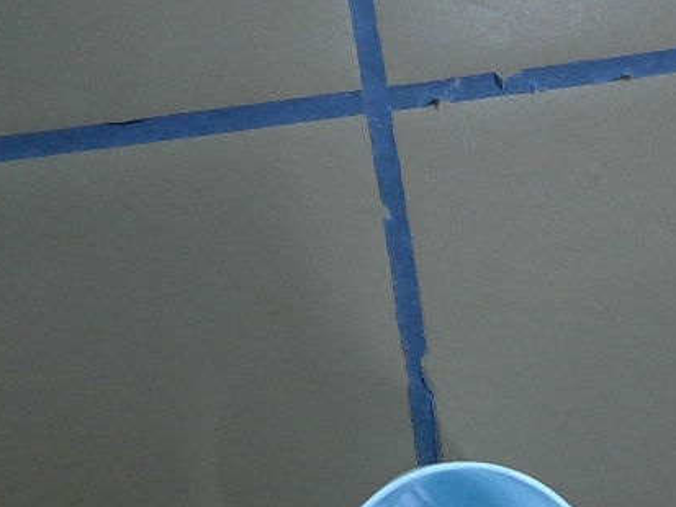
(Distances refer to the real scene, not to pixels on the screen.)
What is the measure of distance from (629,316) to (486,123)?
92 millimetres

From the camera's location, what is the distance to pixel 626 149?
0.947 feet

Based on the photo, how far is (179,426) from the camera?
0.279 meters

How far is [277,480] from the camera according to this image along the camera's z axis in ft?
0.900

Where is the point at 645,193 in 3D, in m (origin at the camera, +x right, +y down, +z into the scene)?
(0.119, -0.023, 0.285)

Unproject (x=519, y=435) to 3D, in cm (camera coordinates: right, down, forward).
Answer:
(6.7, 6.7, 27.3)

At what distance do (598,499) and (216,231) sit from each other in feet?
0.568

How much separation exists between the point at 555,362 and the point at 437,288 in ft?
0.171

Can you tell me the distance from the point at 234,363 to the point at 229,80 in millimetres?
109

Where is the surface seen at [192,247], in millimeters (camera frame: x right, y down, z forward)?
(-54, -2, 289)

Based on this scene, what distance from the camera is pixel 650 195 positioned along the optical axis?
0.285 m

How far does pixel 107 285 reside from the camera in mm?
288

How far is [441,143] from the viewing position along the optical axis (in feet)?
0.957

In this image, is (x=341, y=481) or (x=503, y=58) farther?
(x=503, y=58)

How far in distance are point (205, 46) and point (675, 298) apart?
0.672ft

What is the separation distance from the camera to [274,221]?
290 mm

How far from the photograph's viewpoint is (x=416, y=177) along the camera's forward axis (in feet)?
0.952

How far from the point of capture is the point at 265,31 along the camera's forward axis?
0.989 feet

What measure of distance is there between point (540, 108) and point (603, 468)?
0.139m
